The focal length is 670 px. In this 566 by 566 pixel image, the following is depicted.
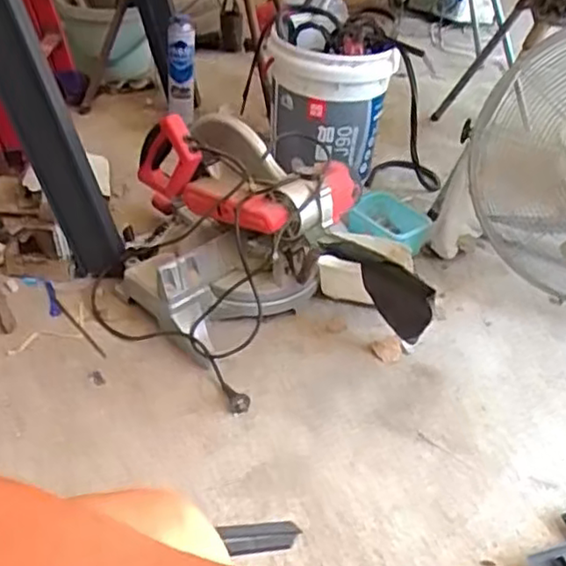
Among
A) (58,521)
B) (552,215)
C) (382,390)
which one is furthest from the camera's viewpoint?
(552,215)

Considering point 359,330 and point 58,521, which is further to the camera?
point 359,330

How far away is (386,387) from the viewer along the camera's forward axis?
117.8 cm

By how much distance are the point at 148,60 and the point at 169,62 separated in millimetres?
285

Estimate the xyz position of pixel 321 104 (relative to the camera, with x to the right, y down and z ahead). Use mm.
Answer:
(89, -409, 1528)

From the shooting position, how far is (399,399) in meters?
1.160

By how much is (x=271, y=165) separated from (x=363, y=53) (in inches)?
17.85

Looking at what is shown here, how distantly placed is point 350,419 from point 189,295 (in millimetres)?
354

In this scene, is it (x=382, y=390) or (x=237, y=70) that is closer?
(x=382, y=390)

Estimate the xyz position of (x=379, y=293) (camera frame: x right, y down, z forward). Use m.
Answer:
(0.168, 0.018, 1.165)

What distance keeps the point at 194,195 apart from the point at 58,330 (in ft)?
1.144

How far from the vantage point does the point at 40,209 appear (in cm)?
146.0

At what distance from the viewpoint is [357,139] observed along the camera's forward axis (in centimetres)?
158.9

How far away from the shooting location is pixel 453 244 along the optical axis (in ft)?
4.802

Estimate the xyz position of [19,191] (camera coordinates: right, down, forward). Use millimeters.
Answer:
(-584, -203, 1491)

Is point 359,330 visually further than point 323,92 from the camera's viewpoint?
No

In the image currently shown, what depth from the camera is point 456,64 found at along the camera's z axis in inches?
104.64

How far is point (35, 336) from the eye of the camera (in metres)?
1.192

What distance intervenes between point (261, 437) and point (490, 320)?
556 millimetres

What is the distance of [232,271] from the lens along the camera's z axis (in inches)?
48.44

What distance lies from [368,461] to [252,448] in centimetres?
18.2

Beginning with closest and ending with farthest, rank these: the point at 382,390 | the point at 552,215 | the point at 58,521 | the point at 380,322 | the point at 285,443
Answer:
the point at 58,521 → the point at 285,443 → the point at 382,390 → the point at 380,322 → the point at 552,215

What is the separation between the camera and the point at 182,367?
1178 millimetres
